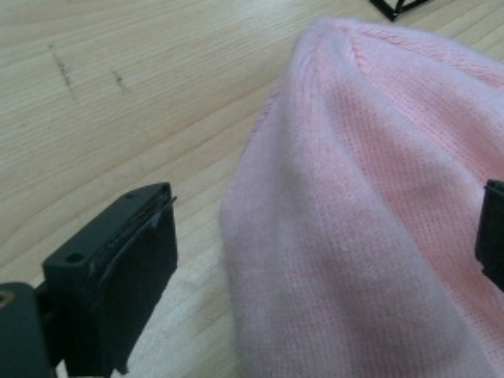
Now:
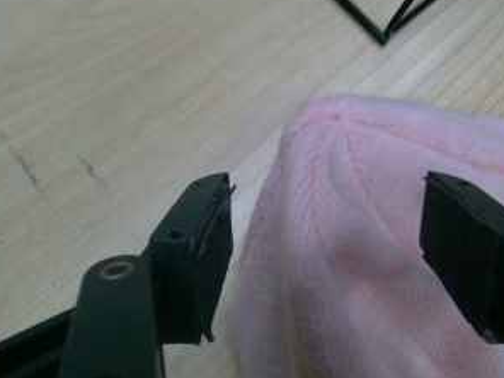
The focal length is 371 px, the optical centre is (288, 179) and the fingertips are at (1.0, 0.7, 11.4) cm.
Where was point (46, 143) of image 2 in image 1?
[86, 56]
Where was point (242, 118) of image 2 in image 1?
[261, 58]
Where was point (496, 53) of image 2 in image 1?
[494, 38]
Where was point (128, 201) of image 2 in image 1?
[146, 108]
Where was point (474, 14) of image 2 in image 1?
[475, 9]
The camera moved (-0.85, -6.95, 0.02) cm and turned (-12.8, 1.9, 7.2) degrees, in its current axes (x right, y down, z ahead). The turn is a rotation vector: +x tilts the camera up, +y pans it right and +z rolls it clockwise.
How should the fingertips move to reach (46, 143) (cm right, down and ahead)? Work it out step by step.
Match in image 1: (86, 56)
Lens distortion: small
With the camera's turn undone = (86, 56) rotated by (12.8, -1.9, -7.2) degrees = (27, -17)
Shift in y = -17 - 143 = -160 px
Pixels from centre = -17 - 179 = -196 px
Depth = (focal length * move down - pixels from centre * move ahead) / shift = (371 * (-6.95) - (-196) * 0.02) / (-160) = (-2578.45 - (-3.92)) / (-160) = -2574.53 / (-160) = 16.1 cm
Right of the camera = (x - centre x) * depth / focal length = (46 - 288) * 16.1 / 371 = -10.5 cm
Down from the camera = (y - centre y) * depth / focal length = (143 - 179) * 16.1 / 371 = -1.6 cm
From the fingertips = (right, down, depth) - fingertips = (-10.5, -1.6, 16.1) - (1.0, 0.7, 11.4) = (-11.5, -2.3, 4.7) cm
Is that point where the fingertips would close? no
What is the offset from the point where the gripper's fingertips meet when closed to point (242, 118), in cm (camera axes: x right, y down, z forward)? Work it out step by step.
Match in image 1: (261, 58)
Lens distortion: small
With the camera's turn undone = (261, 58) rotated by (12.8, -1.9, -7.2) degrees = (223, -37)
Shift in y = -37 - 118 = -155 px
Pixels from centre = -37 - 179 = -216 px
Depth = (focal length * move down - pixels from centre * move ahead) / shift = (371 * (-6.95) - (-216) * 0.02) / (-155) = (-2578.45 - (-4.32)) / (-155) = -2574.13 / (-155) = 16.6 cm
Right of the camera = (x - centre x) * depth / focal length = (242 - 288) * 16.6 / 371 = -2.1 cm
Down from the camera = (y - centre y) * depth / focal length = (118 - 179) * 16.6 / 371 = -2.7 cm
From the fingertips = (right, down, depth) - fingertips = (-2.1, -2.7, 16.6) - (1.0, 0.7, 11.4) = (-3.1, -3.4, 5.2) cm
Is that point where the fingertips would close? no
